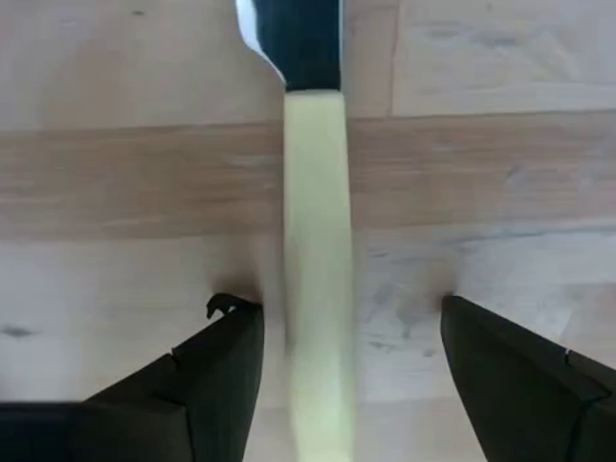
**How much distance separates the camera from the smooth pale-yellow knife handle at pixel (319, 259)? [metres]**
0.09 metres

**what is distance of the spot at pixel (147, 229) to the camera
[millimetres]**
94 millimetres

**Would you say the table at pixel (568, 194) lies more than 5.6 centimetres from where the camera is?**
Yep

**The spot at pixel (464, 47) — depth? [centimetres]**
7 centimetres

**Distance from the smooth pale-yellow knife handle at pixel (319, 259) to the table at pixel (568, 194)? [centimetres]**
5 centimetres

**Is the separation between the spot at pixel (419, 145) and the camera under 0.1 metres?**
Yep

